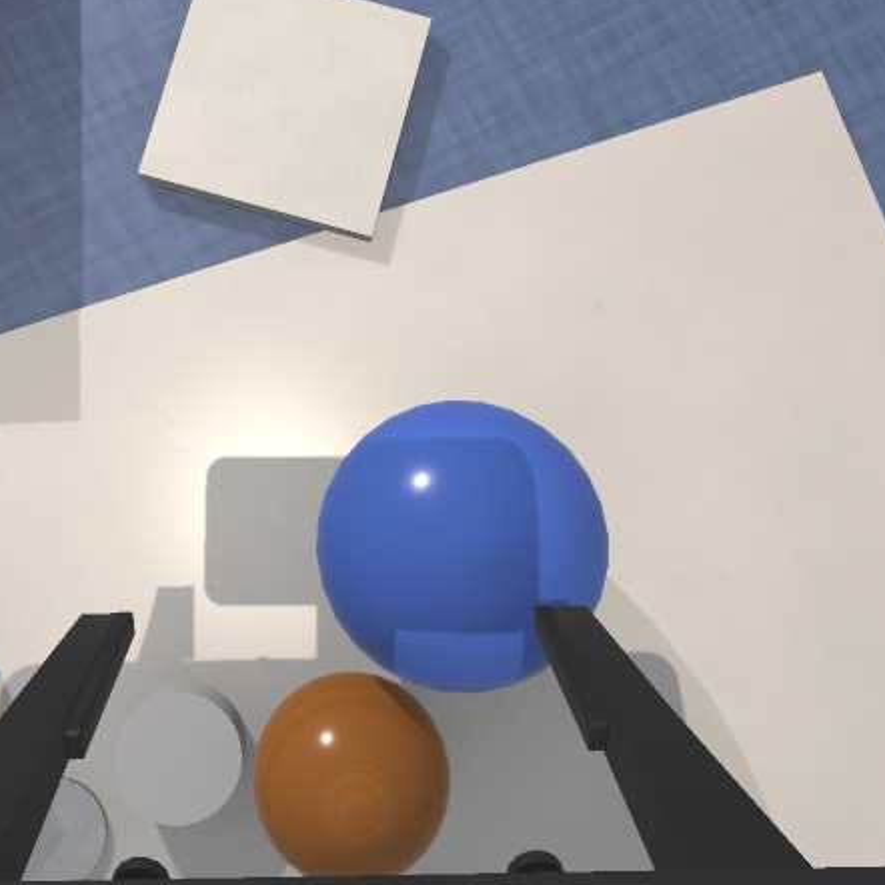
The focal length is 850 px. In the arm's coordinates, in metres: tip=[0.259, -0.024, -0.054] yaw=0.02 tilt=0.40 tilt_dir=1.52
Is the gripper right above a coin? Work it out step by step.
Coin: at (69, 835)
Where the gripper would land: (329, 599)
Gap right in the image ~ -0.056 m
Gap up in the image ~ -0.052 m
Image right, in the arm's axes = (cos(yaw), sin(yaw)) = (cos(0.02), sin(0.02)) = (1.000, 0.020)
Image up, in the arm's axes = (-sin(yaw), cos(yaw)) = (-0.020, 1.000)
Move = gap right * image right + gap up * image up = -0.056 * (1.000, 0.020) + (-0.052) * (-0.020, 1.000) = (-0.055, -0.053) m
Goal = tip + move = (0.259, -0.024) + (-0.055, -0.053) = (0.204, -0.077) m
Length of the move = sqrt((-0.055)**2 + (-0.053)**2) = 0.076 m
Lined up (within 0.02 m)? 0.076 >= 0.02, so no
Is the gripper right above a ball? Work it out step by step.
Ball: at (459, 543)
Where the gripper would land: (329, 599)
Gap right in the image ~ 0.021 m
Gap up in the image ~ 0.012 m
Image right, in the arm's axes = (cos(yaw), sin(yaw)) = (cos(0.02), sin(0.02)) = (1.000, 0.020)
Image up, in the arm's axes = (-sin(yaw), cos(yaw)) = (-0.020, 1.000)
Move = gap right * image right + gap up * image up = 0.021 * (1.000, 0.020) + 0.012 * (-0.020, 1.000) = (0.021, 0.012) m
Goal = tip + move = (0.259, -0.024) + (0.021, 0.012) = (0.280, -0.012) m
Length of the move = sqrt(0.021**2 + 0.012**2) = 0.024 m
Lined up (within 0.02 m)? 0.024 >= 0.02, so no
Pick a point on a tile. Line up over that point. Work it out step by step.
Tile: at (285, 99)
Where the gripper would land: (329, 599)
Gap right in the image ~ -0.008 m
Gap up in the image ~ 0.115 m
Image right, in the arm's axes = (cos(yaw), sin(yaw)) = (cos(0.02), sin(0.02)) = (1.000, 0.020)
Image up, in the arm's axes = (-sin(yaw), cos(yaw)) = (-0.020, 1.000)
Move = gap right * image right + gap up * image up = -0.008 * (1.000, 0.020) + 0.115 * (-0.020, 1.000) = (-0.010, 0.115) m
Goal = tip + move = (0.259, -0.024) + (-0.010, 0.115) = (0.249, 0.091) m
Length of the move = sqrt((-0.010)**2 + 0.115**2) = 0.115 m
Lined up before moving (within 0.02 m)? 0.115 >= 0.02, so no
